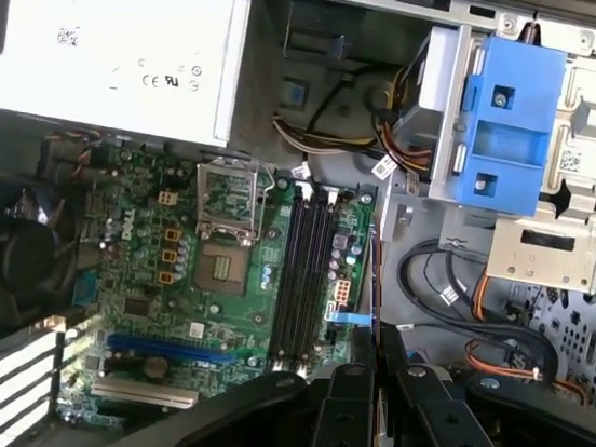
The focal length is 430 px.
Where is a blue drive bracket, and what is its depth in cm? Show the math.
Location: (512, 98)
Opposite edges: (488, 208), (522, 43)
Size in the image = sqrt((522 - 488)^2 + (208 - 43)^2) = 168 px
Physical size: about 8.1 cm
Distance from the camera = focal length * physical size / size in the image = 430 * 8.1 / 168 = 20.7 cm
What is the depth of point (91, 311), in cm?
36.4
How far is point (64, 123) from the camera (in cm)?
22.7
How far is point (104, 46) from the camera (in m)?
0.210
